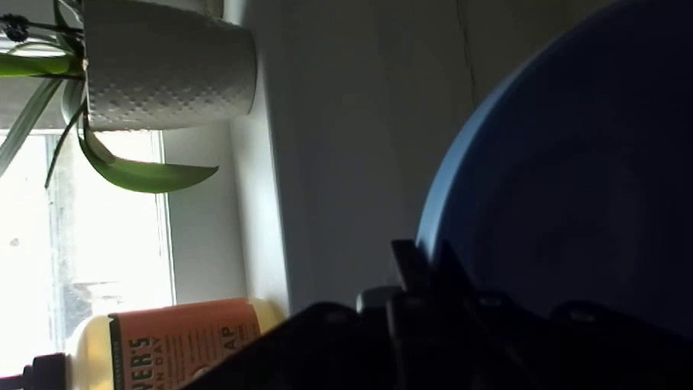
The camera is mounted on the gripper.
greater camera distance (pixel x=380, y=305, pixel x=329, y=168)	Pixel x=329, y=168.
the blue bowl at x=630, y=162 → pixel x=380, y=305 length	10.4cm.
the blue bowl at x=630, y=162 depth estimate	18.5cm.
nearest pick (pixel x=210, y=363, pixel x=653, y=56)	Pixel x=653, y=56.
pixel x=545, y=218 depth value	18.5cm.
